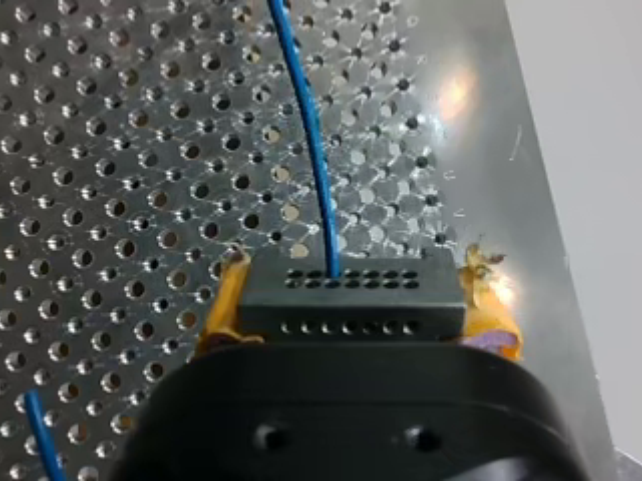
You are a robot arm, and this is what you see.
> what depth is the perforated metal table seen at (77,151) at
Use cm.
29.3
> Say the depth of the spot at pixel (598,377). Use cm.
30.6
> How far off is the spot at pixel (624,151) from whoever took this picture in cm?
30.3
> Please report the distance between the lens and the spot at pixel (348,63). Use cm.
29.9
